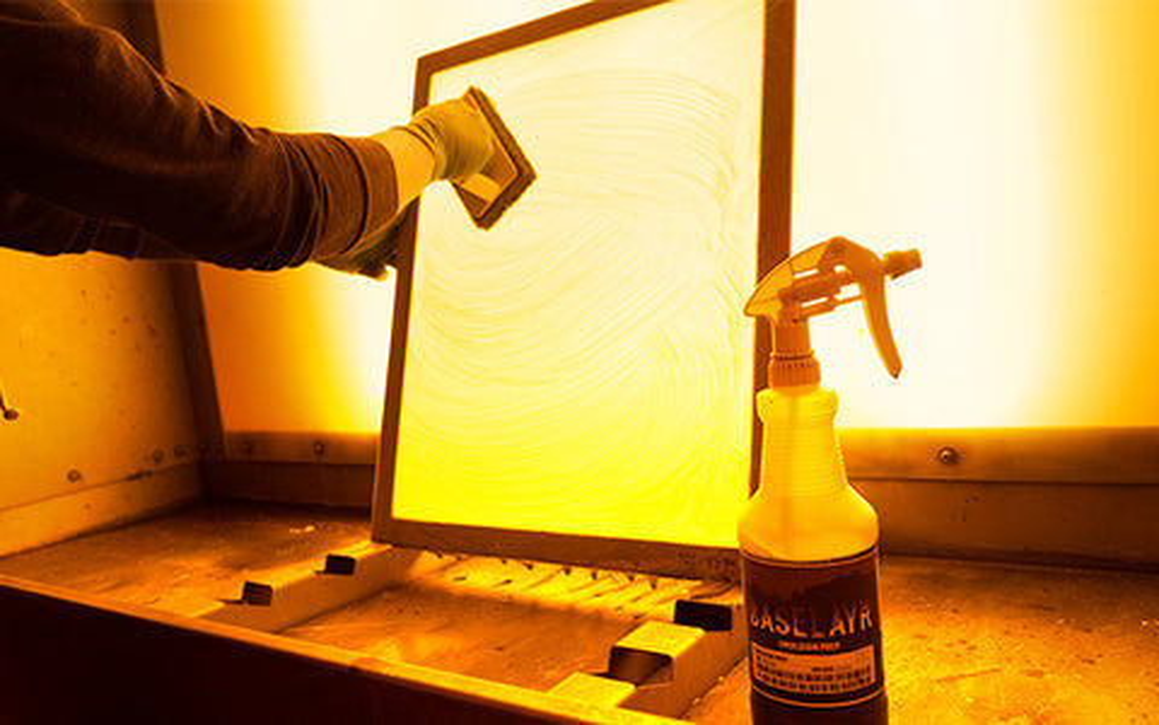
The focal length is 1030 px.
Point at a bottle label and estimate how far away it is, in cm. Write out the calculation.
Location: (814, 629)
Endpoints: (788, 561), (841, 704)
Size in the image = √((841 - 788)² + (704 - 561)²) = 153 px
Real size ≈ 9.5 cm
Depth = focal length · real size / size in the image = 1030 · 9.5 / 153 = 64.0 cm
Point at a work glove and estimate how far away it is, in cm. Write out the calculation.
Location: (452, 138)
Endpoints: (423, 109), (484, 165)
Size in the image = √((484 - 423)² + (165 - 109)²) = 83 px
Real size ≈ 8.2 cm
Depth = focal length · real size / size in the image = 1030 · 8.2 / 83 = 101.8 cm
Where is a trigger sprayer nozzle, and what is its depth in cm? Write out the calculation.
Location: (824, 296)
Endpoints: (773, 334), (916, 250)
Size in the image = √((916 - 773)² + (334 - 250)²) = 166 px
Real size ≈ 10.9 cm
Depth = focal length · real size / size in the image = 1030 · 10.9 / 166 = 67.6 cm
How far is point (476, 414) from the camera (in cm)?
113.0
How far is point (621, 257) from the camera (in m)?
1.038
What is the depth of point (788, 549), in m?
0.649
